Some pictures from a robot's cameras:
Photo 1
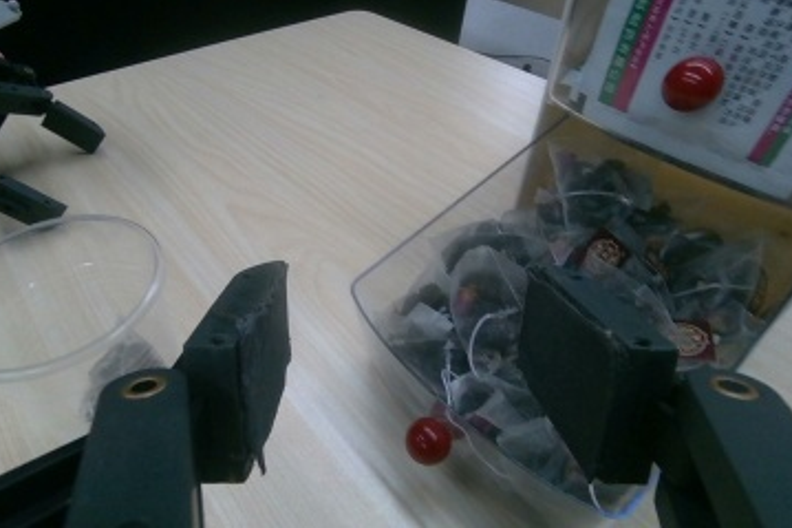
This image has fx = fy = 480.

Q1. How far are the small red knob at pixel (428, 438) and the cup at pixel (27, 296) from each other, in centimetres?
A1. My estimate is 15.8 cm.

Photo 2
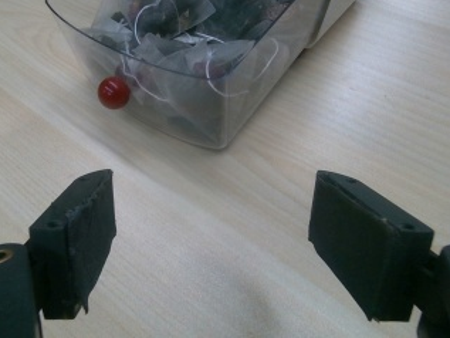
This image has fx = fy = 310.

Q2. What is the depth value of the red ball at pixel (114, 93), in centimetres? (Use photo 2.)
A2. The camera is 16.2 cm from the red ball at pixel (114, 93).

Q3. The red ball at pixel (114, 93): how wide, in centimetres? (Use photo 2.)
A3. Around 1.6 cm, I'd say.

